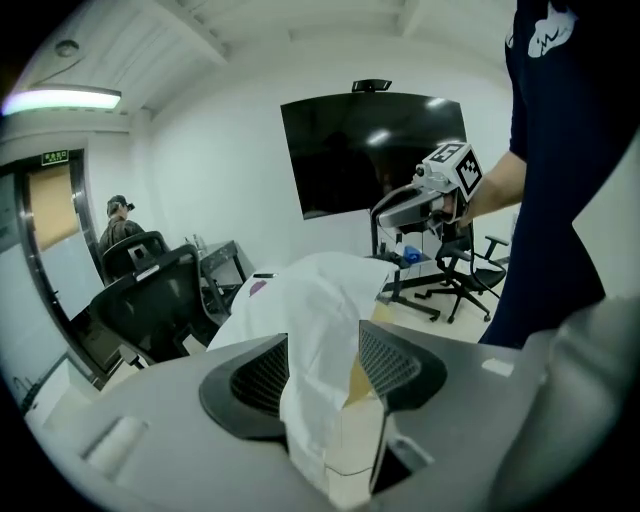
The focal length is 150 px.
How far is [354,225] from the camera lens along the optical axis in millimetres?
1369

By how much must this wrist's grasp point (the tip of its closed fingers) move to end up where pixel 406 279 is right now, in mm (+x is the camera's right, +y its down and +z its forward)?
(933, 259, 1421)

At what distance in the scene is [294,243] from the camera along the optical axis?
1.467m

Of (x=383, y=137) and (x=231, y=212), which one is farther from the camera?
(x=231, y=212)

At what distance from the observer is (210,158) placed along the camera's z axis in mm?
1173

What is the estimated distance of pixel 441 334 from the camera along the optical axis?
948mm

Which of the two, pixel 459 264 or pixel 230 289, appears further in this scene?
pixel 230 289

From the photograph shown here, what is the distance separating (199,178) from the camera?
124.9 cm

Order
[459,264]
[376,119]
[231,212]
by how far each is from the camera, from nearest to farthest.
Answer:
[376,119], [459,264], [231,212]

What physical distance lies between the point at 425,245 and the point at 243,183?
1.898 meters

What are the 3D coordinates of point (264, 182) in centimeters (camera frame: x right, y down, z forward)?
(-52.2, -63.2, 126.1)

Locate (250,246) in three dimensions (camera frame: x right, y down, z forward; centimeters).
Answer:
(-75.3, -5.3, 150.8)

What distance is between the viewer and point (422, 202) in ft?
0.616

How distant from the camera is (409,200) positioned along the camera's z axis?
0.206 metres

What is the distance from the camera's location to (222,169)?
121.8cm

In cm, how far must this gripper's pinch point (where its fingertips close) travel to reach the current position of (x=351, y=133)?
96.5

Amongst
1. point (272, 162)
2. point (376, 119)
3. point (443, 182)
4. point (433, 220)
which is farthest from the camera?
point (272, 162)

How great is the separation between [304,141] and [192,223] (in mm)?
1615

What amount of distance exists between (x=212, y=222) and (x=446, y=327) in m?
2.492

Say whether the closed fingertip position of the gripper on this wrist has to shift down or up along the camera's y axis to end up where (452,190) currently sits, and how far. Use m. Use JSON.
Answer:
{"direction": "up", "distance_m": 0.141}

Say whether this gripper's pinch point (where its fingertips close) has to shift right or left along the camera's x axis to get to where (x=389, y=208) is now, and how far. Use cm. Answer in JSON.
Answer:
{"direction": "right", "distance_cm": 10.2}

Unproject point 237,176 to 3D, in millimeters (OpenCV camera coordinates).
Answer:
(-802, -716, 1244)

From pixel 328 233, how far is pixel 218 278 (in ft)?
4.767

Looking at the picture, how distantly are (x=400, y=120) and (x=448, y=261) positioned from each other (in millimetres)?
1159

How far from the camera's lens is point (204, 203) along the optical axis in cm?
135.2

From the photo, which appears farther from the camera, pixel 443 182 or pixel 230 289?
pixel 230 289

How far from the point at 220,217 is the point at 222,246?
343mm
